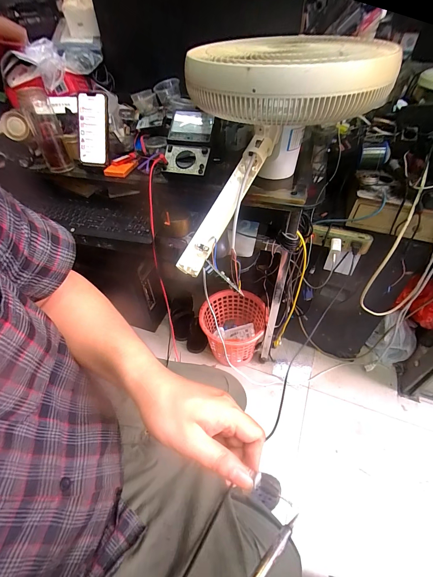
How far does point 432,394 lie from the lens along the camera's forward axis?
3.652 feet

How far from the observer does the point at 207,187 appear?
0.654 m

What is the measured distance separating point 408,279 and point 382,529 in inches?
30.59

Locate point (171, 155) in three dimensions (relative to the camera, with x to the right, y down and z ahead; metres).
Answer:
(-0.105, -0.312, 0.640)

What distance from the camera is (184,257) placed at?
20.43 inches

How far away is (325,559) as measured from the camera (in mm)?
807

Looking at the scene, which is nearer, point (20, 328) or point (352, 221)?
point (20, 328)

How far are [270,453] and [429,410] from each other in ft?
2.221

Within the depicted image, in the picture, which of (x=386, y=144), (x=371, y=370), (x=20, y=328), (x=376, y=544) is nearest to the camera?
(x=20, y=328)

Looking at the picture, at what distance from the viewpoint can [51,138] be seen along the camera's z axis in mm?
704

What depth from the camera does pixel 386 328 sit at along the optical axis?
114.1cm

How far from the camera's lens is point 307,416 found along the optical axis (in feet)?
3.519

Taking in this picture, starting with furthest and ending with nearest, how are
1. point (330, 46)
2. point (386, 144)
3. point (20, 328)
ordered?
point (386, 144), point (330, 46), point (20, 328)

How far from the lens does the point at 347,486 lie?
0.929 metres

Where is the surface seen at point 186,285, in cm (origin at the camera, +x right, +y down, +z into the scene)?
(-14.7, -1.7, 132.4)

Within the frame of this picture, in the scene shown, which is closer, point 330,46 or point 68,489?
point 68,489

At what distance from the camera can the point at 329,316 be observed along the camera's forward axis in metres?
1.064

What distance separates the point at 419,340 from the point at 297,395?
1.781 feet

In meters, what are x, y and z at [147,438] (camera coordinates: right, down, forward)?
(-0.115, 0.249, 0.452)

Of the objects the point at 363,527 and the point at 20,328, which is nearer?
the point at 20,328

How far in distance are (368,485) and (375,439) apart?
6.34 inches

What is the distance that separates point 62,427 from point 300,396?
3.283 ft

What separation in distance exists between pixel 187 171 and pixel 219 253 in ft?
0.672
